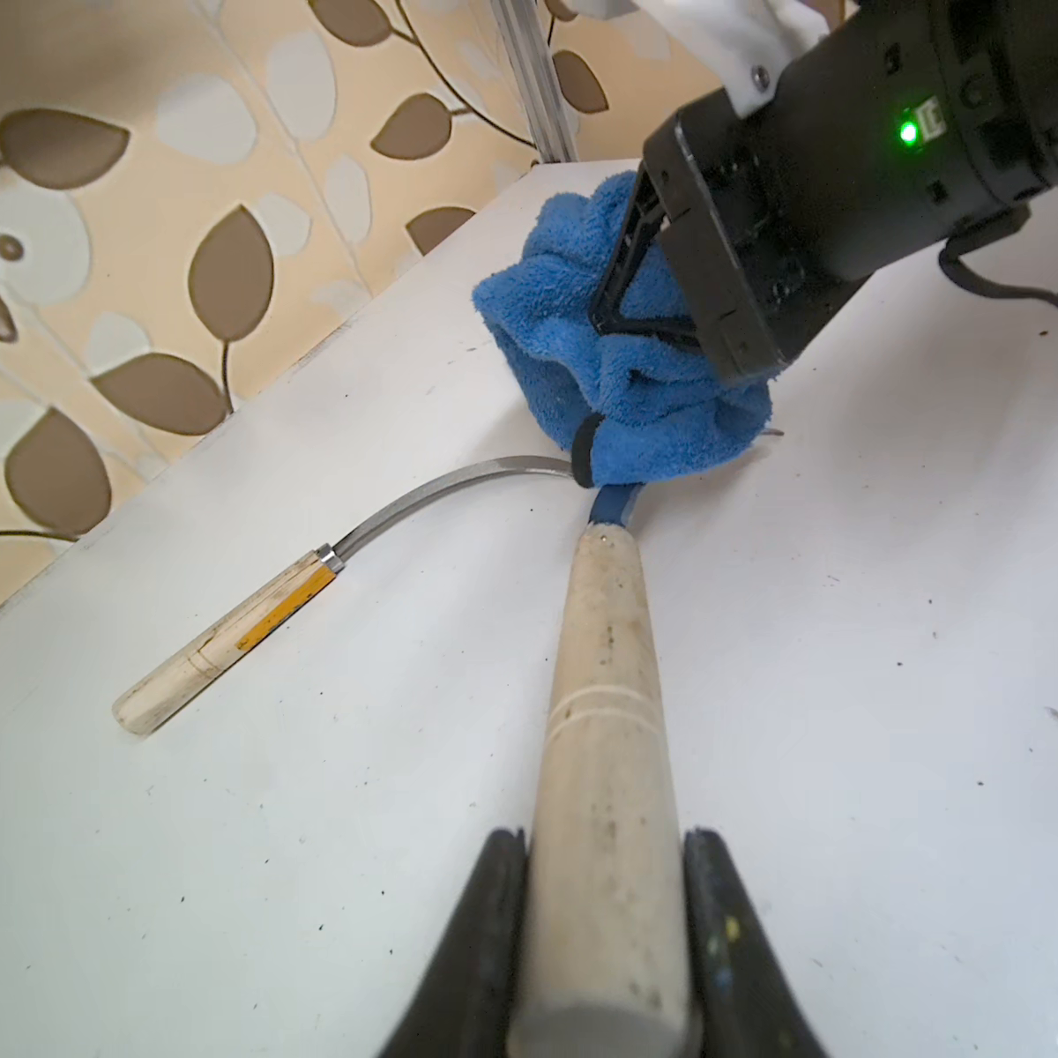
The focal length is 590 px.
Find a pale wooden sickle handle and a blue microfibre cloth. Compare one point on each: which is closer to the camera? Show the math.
Pale wooden sickle handle: at (181, 677), depth ≈ 33.4 cm
Blue microfibre cloth: at (681, 424), depth ≈ 25.9 cm
Compare the depths: 25.9 < 33.4
Closer to the camera: blue microfibre cloth
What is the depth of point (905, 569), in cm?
25.1
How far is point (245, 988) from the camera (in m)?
0.23
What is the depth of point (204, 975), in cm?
23.7
